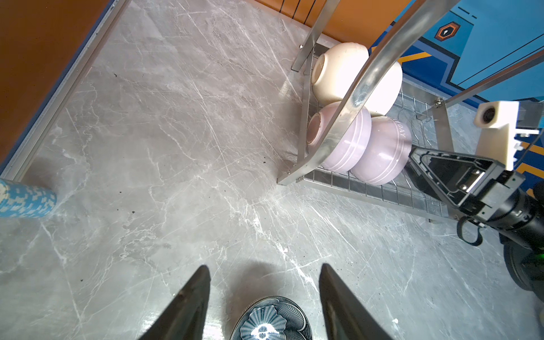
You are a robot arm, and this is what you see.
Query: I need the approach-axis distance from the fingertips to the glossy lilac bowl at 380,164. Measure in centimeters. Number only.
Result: 19.8
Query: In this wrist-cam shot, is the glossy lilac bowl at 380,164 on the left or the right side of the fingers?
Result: right
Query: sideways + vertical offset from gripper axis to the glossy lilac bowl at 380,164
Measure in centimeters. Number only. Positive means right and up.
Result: 17.5, -4.0
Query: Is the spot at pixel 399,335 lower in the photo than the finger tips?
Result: yes
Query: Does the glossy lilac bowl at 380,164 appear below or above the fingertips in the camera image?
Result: above
